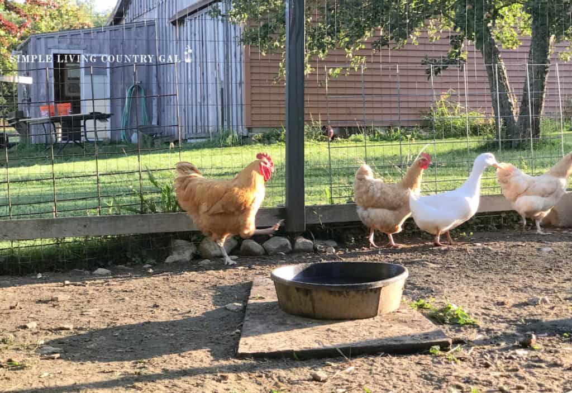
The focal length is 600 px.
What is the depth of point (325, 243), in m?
6.262
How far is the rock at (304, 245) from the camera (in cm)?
607.8
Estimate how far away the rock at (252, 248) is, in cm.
604.3
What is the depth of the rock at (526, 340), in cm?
336.5
